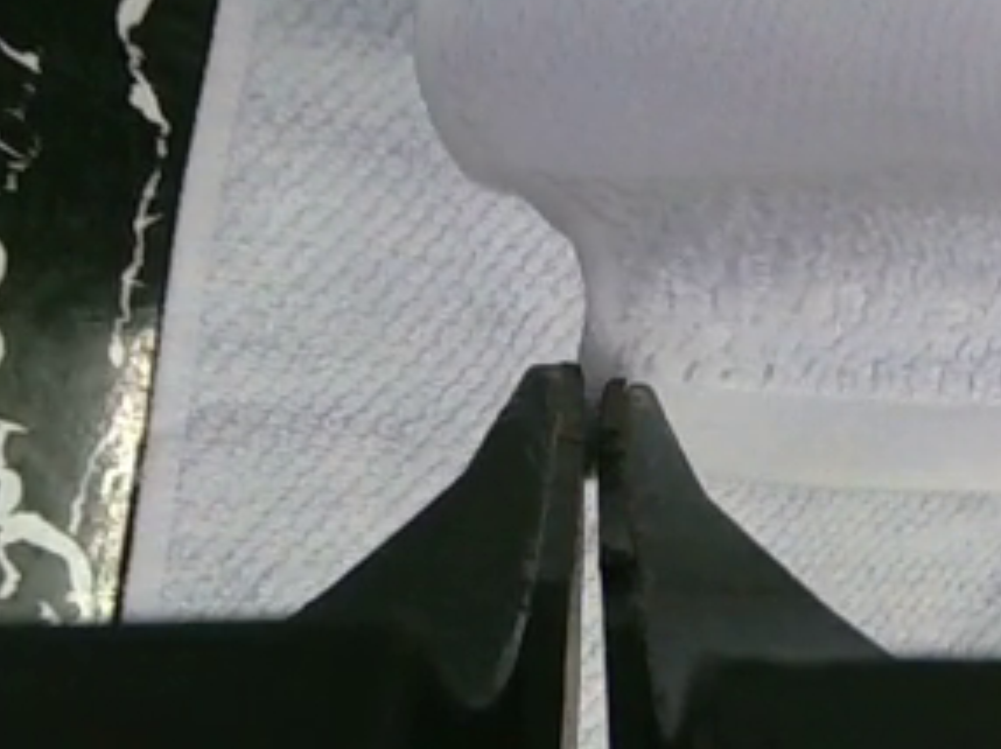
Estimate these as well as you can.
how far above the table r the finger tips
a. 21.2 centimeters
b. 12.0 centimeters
b. 12.0 centimeters
